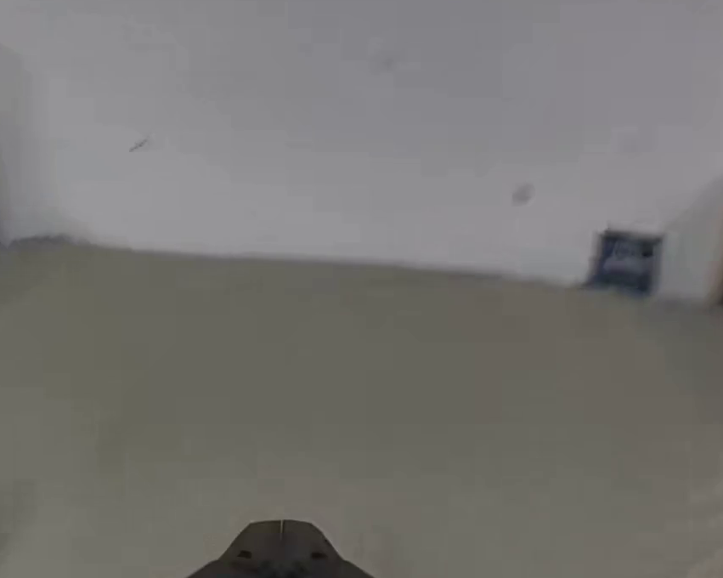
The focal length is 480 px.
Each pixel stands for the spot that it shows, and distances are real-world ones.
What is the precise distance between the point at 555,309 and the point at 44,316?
3.402ft

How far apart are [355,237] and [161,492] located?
847mm

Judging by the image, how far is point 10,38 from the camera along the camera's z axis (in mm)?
1067

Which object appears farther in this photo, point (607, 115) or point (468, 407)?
point (607, 115)

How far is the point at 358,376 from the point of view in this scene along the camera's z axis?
697 mm

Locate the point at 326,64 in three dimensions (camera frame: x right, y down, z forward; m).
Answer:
(-0.068, -0.527, 1.057)

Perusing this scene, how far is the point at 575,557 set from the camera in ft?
1.350

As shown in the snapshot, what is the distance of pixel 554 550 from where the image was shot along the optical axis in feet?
1.380

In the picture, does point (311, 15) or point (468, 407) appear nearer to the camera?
point (468, 407)

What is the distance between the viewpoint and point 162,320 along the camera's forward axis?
0.807 metres

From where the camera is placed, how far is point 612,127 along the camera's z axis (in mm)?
1035

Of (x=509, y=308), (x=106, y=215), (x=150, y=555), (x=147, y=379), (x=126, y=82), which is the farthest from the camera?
(x=106, y=215)

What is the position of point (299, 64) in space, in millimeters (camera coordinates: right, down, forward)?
(-132, -533, 1062)

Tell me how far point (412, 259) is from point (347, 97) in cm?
42.3

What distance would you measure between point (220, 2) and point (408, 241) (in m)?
0.753

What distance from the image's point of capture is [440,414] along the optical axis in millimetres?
625

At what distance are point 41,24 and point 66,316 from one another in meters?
0.942

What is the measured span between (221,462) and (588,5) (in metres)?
1.186

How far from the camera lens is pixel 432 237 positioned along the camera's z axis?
1.176 metres

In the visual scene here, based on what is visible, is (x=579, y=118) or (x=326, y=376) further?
(x=579, y=118)

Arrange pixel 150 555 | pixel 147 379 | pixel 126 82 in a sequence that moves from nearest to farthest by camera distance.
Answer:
pixel 150 555 → pixel 147 379 → pixel 126 82

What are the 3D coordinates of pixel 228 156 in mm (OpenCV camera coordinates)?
(-328, -337, 1156)

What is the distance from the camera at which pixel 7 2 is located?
1.024 metres
